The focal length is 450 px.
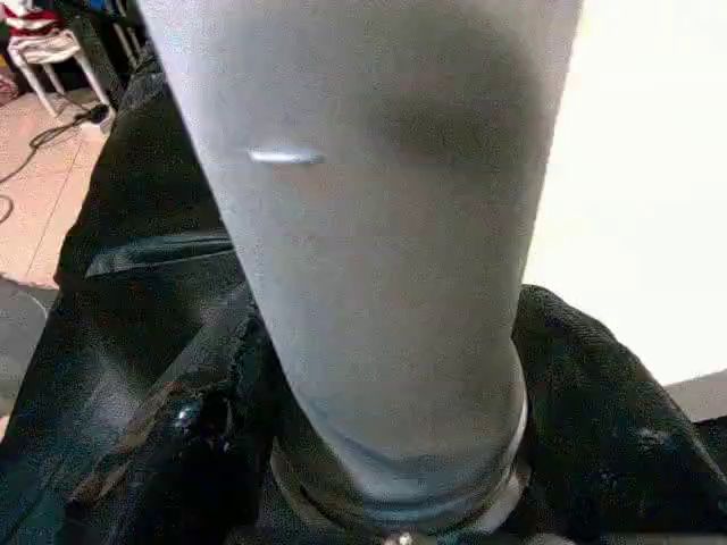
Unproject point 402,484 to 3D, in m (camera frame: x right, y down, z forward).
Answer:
(0.008, 0.041, 0.089)

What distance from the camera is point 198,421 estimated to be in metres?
0.07

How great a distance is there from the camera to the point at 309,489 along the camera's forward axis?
95 millimetres

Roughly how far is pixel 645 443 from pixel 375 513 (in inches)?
2.11

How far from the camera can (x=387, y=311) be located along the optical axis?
0.06 meters

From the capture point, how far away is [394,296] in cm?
6.1

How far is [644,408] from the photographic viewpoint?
0.219 feet

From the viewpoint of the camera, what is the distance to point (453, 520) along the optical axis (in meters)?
0.09

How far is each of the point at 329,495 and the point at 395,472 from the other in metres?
0.02

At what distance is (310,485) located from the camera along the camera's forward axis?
0.10m

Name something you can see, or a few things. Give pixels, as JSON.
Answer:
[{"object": "small stool", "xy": [40, 44]}]

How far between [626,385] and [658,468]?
0.01 m

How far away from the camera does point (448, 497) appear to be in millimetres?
90

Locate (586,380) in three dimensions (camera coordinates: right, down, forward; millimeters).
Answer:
(37, 17, 74)
